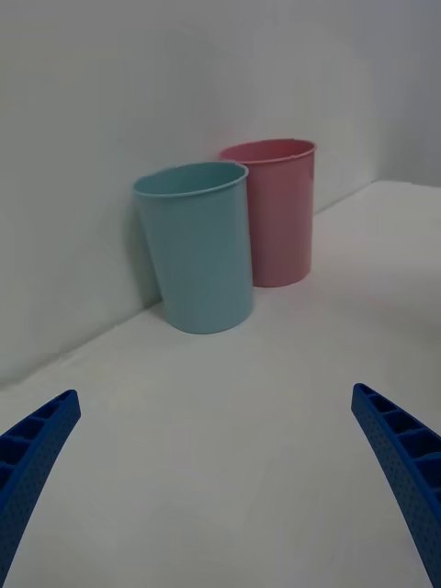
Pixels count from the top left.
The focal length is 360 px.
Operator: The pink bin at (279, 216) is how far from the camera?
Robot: Roughly 581mm from the viewpoint.
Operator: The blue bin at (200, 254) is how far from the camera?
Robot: Roughly 488mm from the viewpoint.
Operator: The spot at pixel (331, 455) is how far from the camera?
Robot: Roughly 361mm from the viewpoint.
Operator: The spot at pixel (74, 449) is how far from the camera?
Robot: Roughly 414mm from the viewpoint.
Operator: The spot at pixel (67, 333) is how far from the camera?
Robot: Roughly 556mm from the viewpoint.
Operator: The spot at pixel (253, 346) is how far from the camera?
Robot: Roughly 524mm from the viewpoint.
